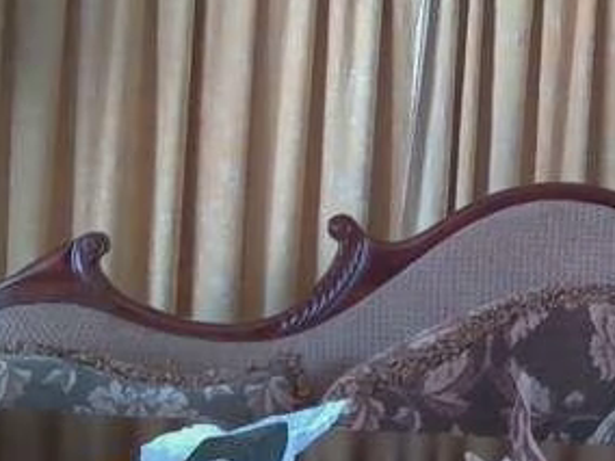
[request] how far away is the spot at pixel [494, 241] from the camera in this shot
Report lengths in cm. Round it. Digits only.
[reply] 185
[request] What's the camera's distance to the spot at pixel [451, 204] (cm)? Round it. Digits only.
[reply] 240
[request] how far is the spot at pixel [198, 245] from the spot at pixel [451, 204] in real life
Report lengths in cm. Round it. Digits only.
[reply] 73
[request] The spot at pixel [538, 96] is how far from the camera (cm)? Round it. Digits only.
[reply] 242
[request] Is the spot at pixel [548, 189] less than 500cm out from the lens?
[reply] yep
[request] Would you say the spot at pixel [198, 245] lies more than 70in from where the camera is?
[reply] yep
